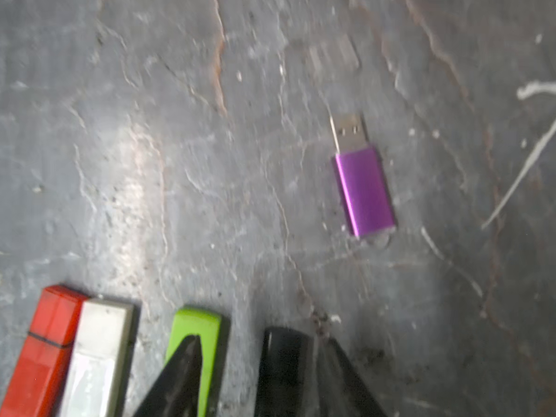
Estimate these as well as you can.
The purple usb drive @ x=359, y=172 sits 0.069 meters from the gripper's fingertips.
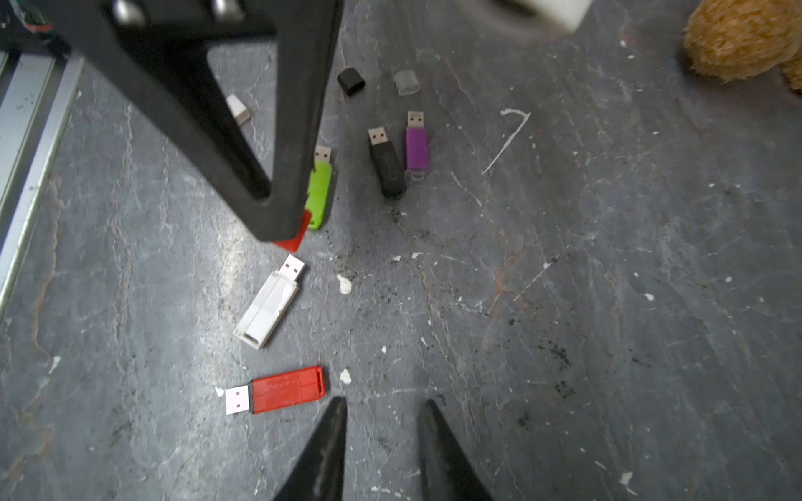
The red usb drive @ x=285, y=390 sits 0.091 meters from the gripper's fingertips.
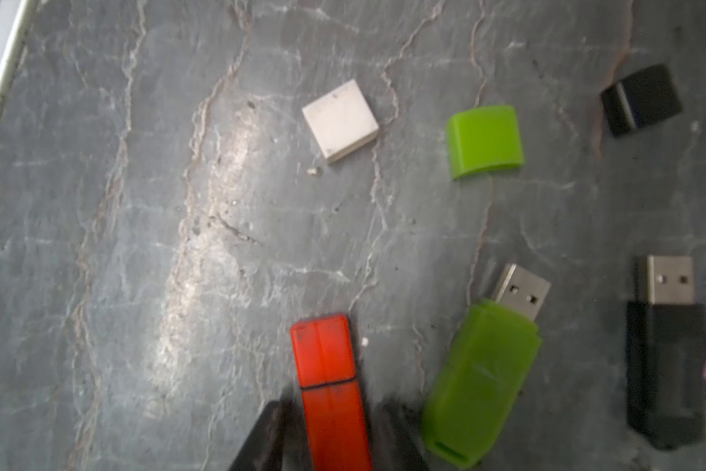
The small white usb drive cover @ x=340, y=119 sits 0.083 meters from the gripper's fingertips.
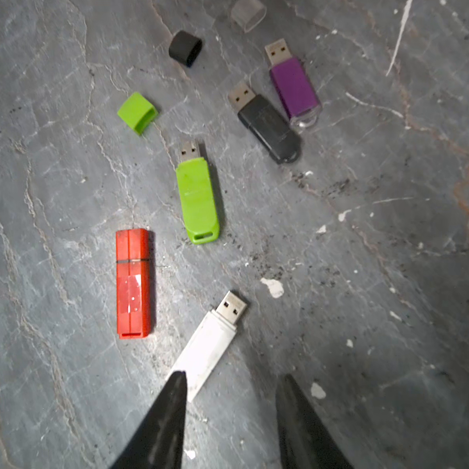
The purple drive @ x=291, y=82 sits 0.144 meters from the gripper's fingertips.
